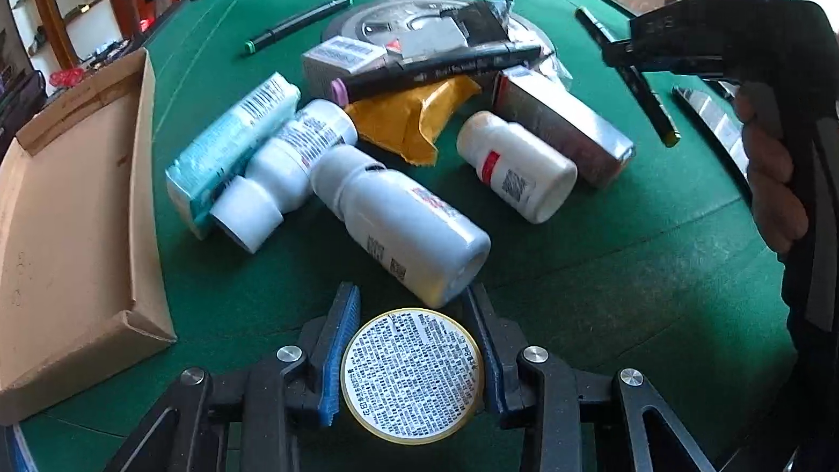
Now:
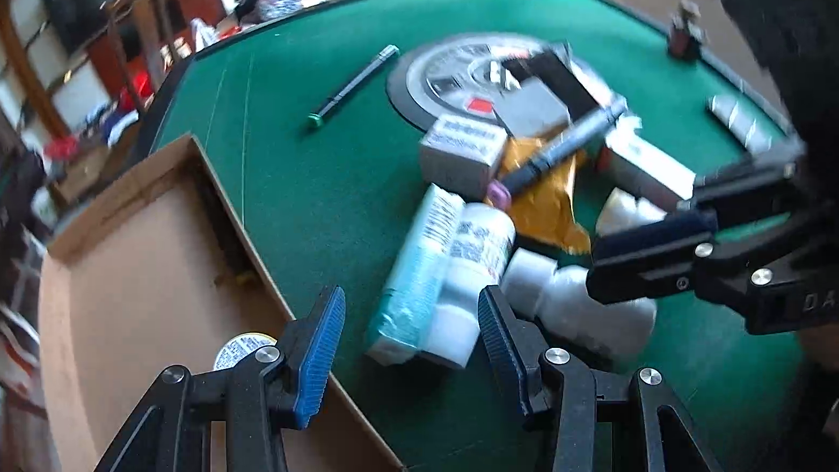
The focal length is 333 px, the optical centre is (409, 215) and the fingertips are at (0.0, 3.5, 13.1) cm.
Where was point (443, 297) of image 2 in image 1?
[247, 169]
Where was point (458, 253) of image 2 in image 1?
[280, 135]
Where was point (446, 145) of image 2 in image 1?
[323, 56]
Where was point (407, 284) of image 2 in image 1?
[205, 140]
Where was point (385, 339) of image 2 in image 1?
[169, 182]
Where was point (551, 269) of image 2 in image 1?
[362, 165]
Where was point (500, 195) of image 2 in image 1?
[336, 89]
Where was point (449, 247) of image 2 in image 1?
[263, 124]
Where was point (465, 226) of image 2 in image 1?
[300, 115]
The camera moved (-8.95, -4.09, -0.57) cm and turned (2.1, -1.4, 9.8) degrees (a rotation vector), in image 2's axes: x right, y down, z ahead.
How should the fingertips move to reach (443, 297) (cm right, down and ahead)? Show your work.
In image 1: (247, 169)
Lens distortion: too large to triangulate
Depth by eye ≈ 14.7 cm
Right of the camera = (x − centre x) × depth / focal length = (443 − 409) × 14.7 / 333 = 1.5 cm
Down from the camera = (y − centre y) × depth / focal length = (297 − 215) × 14.7 / 333 = 3.6 cm
From the fingertips = (right, down, depth) − fingertips = (1.5, 3.6, 14.7) − (0.0, 3.5, 13.1) = (1.5, 0.1, 1.6) cm
If I closed now, would that point be between the fingertips? no
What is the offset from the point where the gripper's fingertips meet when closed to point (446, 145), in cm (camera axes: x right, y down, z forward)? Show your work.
In image 1: (323, 56)
Lens distortion: too large to triangulate
Depth by eye ≈ 20.1 cm
Right of the camera = (x − centre x) × depth / focal length = (446 − 409) × 20.1 / 333 = 2.2 cm
Down from the camera = (y − centre y) × depth / focal length = (145 − 215) × 20.1 / 333 = -4.2 cm
From the fingertips = (right, down, depth) − fingertips = (2.2, -4.2, 20.1) − (0.0, 3.5, 13.1) = (2.2, -7.7, 7.0) cm
If I closed now, would that point be between the fingertips? no
